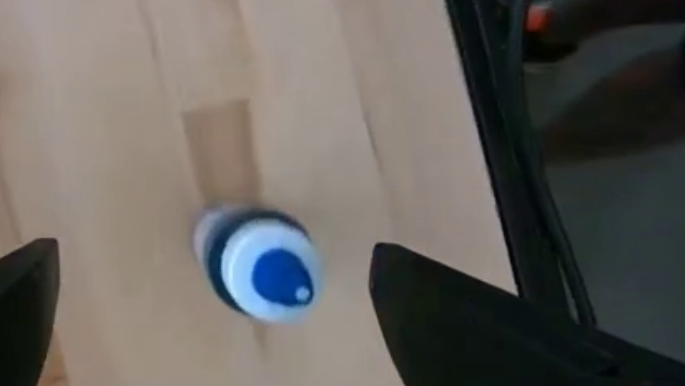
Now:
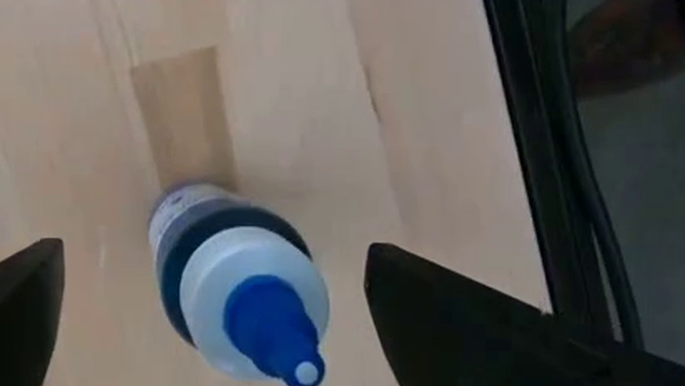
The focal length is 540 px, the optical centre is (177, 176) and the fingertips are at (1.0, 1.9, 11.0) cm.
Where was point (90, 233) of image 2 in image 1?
[146, 238]
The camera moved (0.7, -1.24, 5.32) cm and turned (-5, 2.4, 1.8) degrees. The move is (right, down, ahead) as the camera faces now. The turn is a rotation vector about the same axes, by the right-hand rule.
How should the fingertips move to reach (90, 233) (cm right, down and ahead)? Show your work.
In image 1: (146, 238)
Lens distortion: small
With the camera's turn undone = (146, 238) rotated by (5, -2.4, -1.8) degrees = (125, 192)
Disparity in y = 192 − 233 = -41 px
Pixels from centre = 192 − 176 = 16 px
Depth = (focal length × move down − pixels from centre × move ahead) ÷ disparity = (540 × (-1.24) − 16 × 5.32) ÷ (-41) = (-669.6 − 85.12) ÷ (-41) = -754.72 ÷ (-41) = 18.4 cm
Right of the camera = (x − centre x) × depth ÷ focal length = (90 − 177) × 18.4 ÷ 540 = -3.0 cm
Down from the camera = (y − centre y) × depth ÷ focal length = (233 − 176) × 18.4 ÷ 540 = 1.9 cm
From the fingertips = (right, down, depth) − fingertips = (-3.0, 1.9, 18.4) − (1.0, 1.9, 11.0) = (-4.0, 0.0, 7.4) cm
Between the fingers? no
